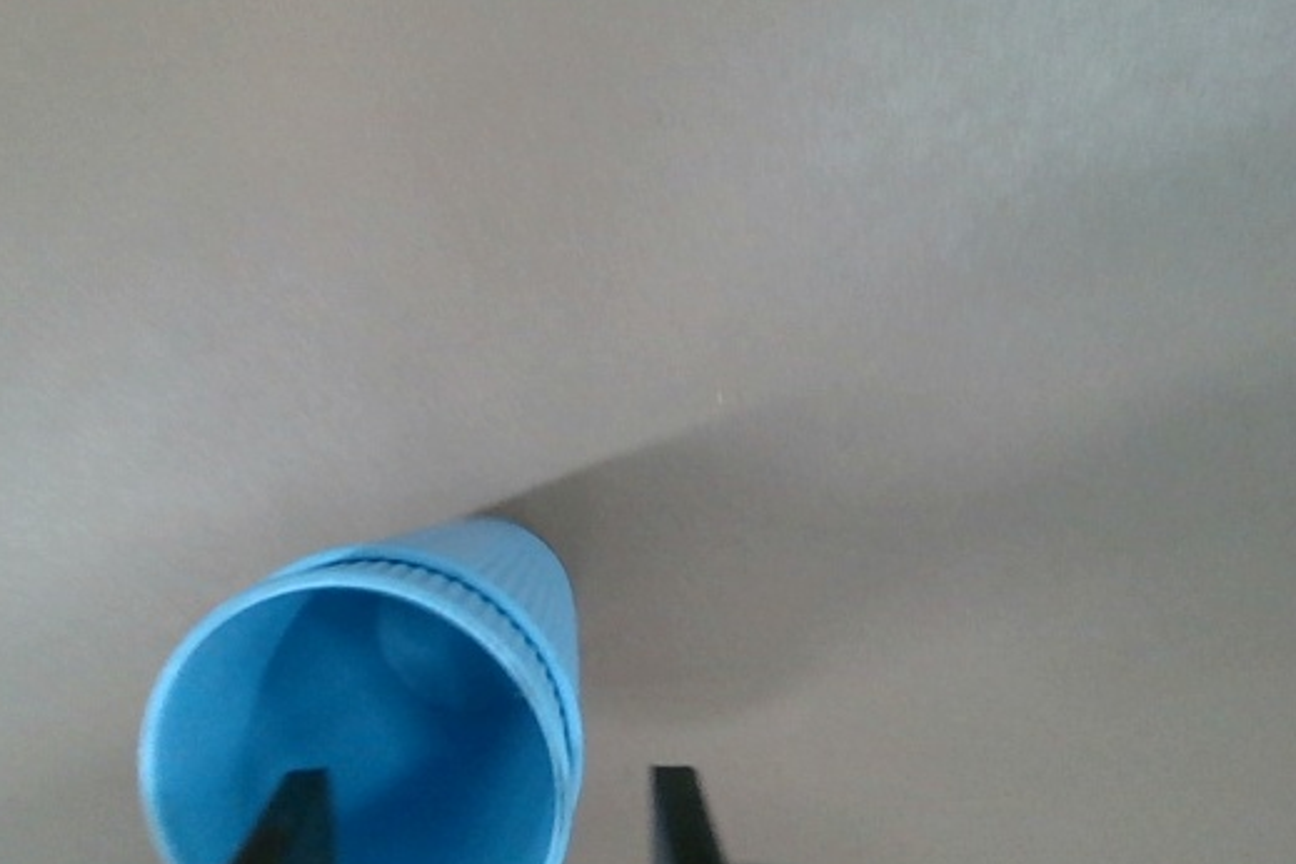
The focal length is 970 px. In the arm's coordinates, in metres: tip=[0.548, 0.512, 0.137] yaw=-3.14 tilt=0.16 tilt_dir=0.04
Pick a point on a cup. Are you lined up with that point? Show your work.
Cup: pixel (405, 667)
Where the gripper would land: (587, 598)
Offset right in the image: about -0.051 m
Offset up in the image: about -0.016 m
Image right, in the arm's axes = (cos(yaw), sin(yaw)) = (cos(-3.14), sin(-3.14)) = (-1.000, -0.002)
Image up, in the arm's axes = (-sin(yaw), cos(yaw)) = (0.002, -1.000)
Move = offset right * image right + offset up * image up = -0.051 * (-1.000, -0.002) + (-0.016) * (0.002, -1.000) = (0.051, 0.016) m
New position = tip + move = (0.548, 0.512) + (0.051, 0.016) = (0.599, 0.528) m
Length of the move = sqrt(0.051^2 + 0.016^2) = 0.053 m
Lined up (within 0.02 m)? 0.053 >= 0.02, so no
